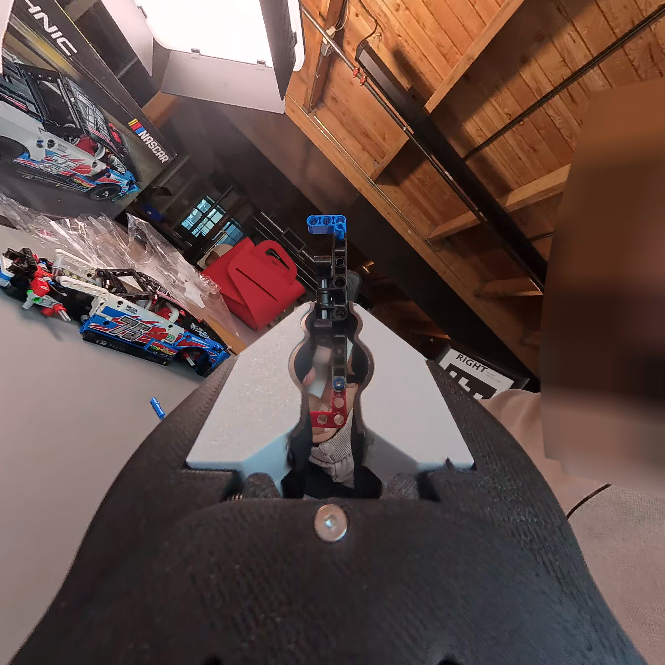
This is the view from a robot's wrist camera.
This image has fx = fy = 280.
The real-world distance between pixel (138, 125) and pixel (65, 115) is approximately 107 millimetres.
The real-world distance between pixel (170, 203) and pixel (440, 368) is approximately 5339 millimetres.
The real-world distance between pixel (275, 199) and pixel (92, 139) is approximately 4793 millimetres.
